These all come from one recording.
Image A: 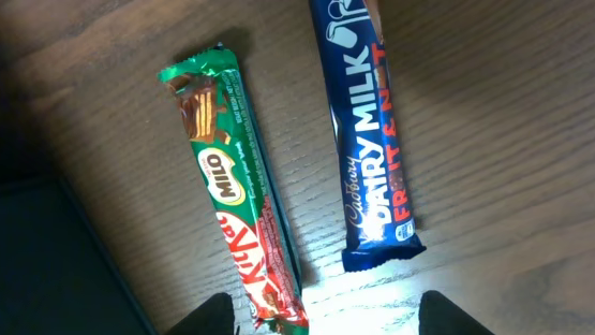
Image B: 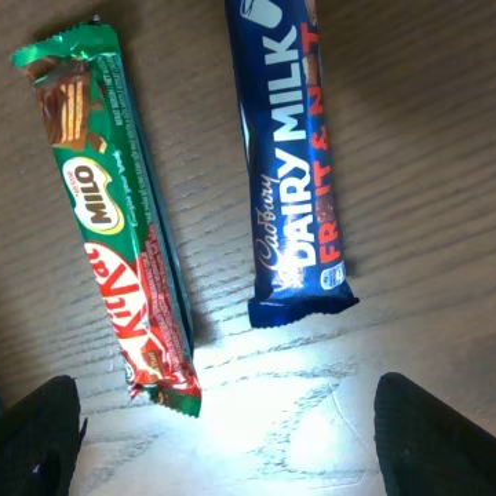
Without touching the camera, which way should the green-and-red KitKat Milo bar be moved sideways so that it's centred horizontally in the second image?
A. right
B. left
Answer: A
